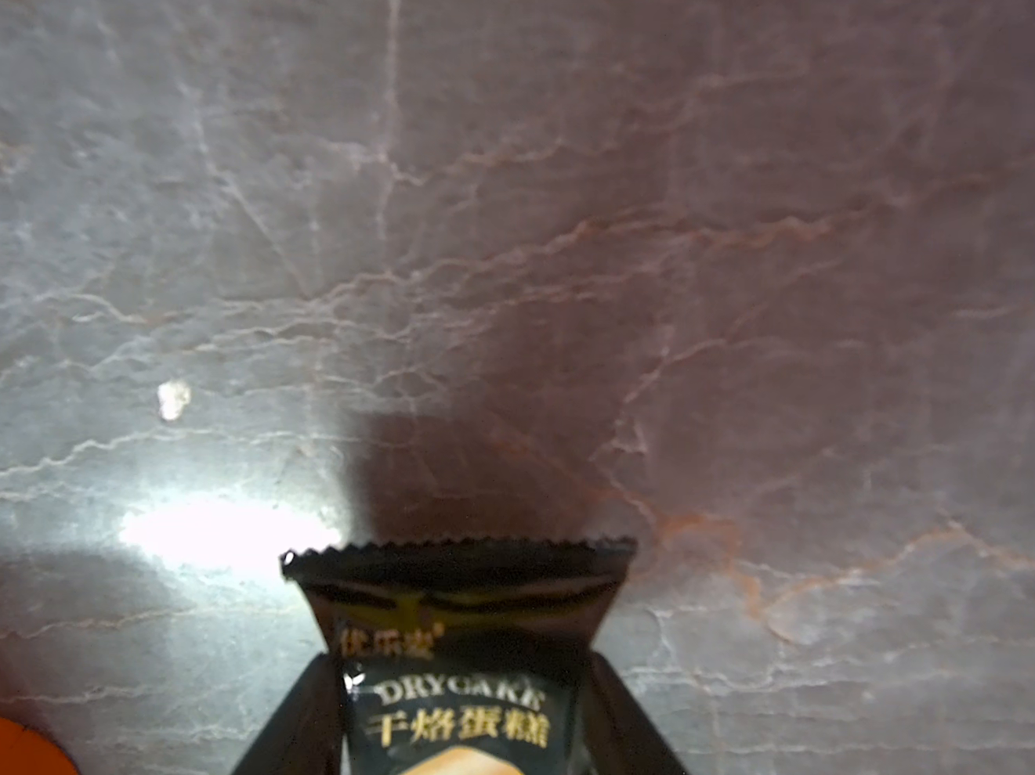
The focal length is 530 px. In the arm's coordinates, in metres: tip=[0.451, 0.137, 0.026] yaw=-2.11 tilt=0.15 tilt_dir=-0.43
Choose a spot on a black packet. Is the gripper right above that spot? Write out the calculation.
Black packet: at (457, 627)
Spot straight below the gripper: (453, 690)
Offset right in the image ≈ 0.001 m
Offset up in the image ≈ 0.014 m
Image right, in the arm's axes = (cos(yaw), sin(yaw)) = (cos(-2.11), sin(-2.11)) = (-0.513, -0.858)
Image up, in the arm's axes = (-sin(yaw), cos(yaw)) = (0.858, -0.513)
Move = offset right * image right + offset up * image up = 0.001 * (-0.513, -0.858) + 0.014 * (0.858, -0.513) = (0.011, -0.008) m
Goal = tip + move = (0.451, 0.137) + (0.011, -0.008) = (0.462, 0.129) m
Distance to move = sqrt(0.011^2 + (-0.008)^2) = 0.014 m
Lined up (within 0.02 m)? 0.014 < 0.02, so yes
